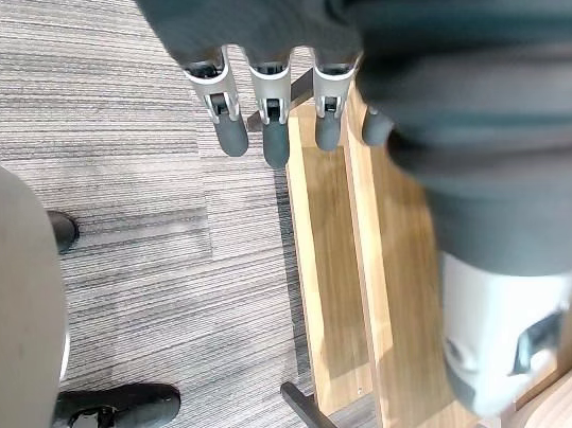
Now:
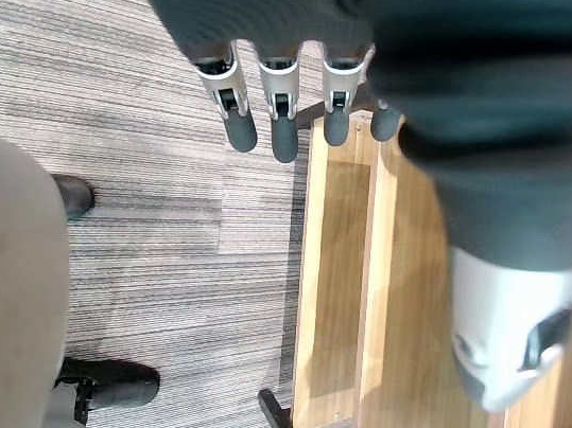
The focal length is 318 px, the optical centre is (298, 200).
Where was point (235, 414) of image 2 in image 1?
[261, 413]
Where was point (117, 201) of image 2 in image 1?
[101, 228]
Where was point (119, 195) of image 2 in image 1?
[102, 221]
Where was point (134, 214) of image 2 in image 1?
[121, 237]
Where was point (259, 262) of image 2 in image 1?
[255, 260]
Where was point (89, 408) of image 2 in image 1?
out of view
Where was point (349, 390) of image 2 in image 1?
[366, 364]
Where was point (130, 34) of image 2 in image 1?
[81, 60]
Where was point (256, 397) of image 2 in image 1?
[279, 392]
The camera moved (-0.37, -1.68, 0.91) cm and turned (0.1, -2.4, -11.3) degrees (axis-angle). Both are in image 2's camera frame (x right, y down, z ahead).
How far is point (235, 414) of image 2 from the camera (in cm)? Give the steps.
In image 1: (261, 413)
Lens distortion: small
Without the rotation = (261, 413) rotated by (-0.1, 2.4, 11.3) degrees = (234, 402)
Shift in y = 402 - 414 = -12 px
Pixels from centre = 402 - 200 = 202 px
Depth = (focal length * move down - pixels from centre * move ahead) / shift = (318 * (-1.68) - 202 * 0.91) / (-12) = (-534.24 - 183.82) / (-12) = -718.06 / (-12) = 59.8 cm
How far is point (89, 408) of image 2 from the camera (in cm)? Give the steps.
In image 1: out of view, so can't triangulate
Estimated depth ≈ 47.4 cm
